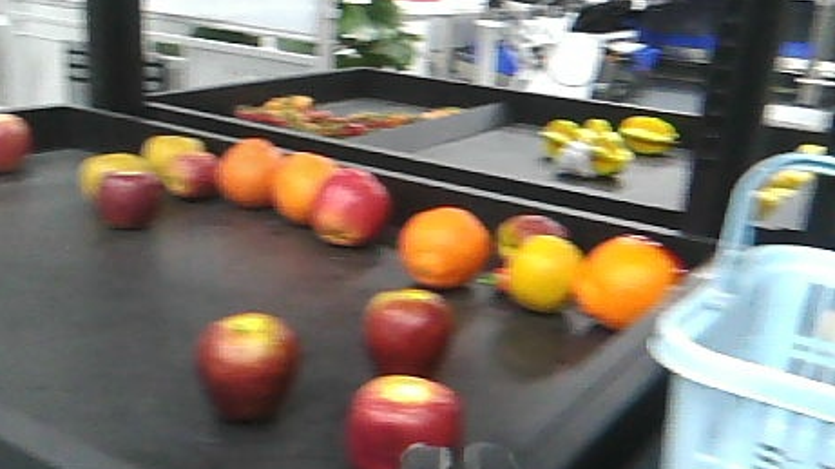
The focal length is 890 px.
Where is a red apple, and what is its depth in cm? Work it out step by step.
Position in the image: (397, 411)
Opposite edges: (349, 453), (451, 391)
Apparent size = sqrt((451 - 349)^2 + (453 - 391)^2) = 119 px
Physical size ≈ 8.1 cm
Distance from the camera = focal length * physical size / apparent size = 890 * 8.1 / 119 = 60.6 cm
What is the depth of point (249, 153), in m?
1.245
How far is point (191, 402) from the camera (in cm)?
72.4
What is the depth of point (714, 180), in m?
1.017
